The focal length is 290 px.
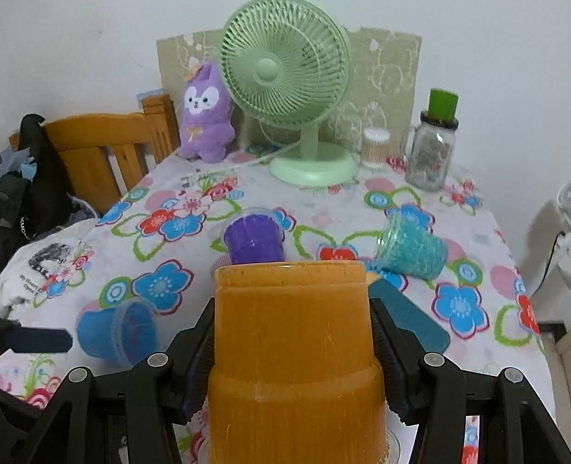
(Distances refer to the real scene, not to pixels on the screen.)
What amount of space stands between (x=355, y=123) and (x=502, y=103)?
0.35m

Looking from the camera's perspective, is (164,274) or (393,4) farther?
(393,4)

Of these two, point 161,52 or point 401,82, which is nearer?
point 401,82

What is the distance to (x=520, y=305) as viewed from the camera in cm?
27.4

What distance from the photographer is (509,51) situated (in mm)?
365

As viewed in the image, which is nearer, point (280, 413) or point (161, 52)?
point (280, 413)

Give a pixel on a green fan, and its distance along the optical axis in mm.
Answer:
[286, 69], 339 mm

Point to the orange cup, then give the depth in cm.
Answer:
(293, 359), 7.2 cm

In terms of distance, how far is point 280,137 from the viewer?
627 millimetres

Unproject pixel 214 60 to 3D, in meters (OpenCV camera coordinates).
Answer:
(-0.164, -0.388, 0.548)

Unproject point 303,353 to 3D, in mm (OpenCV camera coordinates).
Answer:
(5, 33, 72)

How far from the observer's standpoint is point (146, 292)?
0.33 metres

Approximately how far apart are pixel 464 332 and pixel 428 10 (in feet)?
1.86

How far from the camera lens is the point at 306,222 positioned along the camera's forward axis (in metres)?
0.42

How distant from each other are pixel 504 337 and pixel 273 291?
1.077 feet

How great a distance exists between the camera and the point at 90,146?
0.72 metres

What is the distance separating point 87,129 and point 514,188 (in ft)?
4.00

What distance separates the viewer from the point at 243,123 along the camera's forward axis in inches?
25.10

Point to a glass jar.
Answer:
(431, 159)

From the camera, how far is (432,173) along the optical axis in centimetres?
45.3
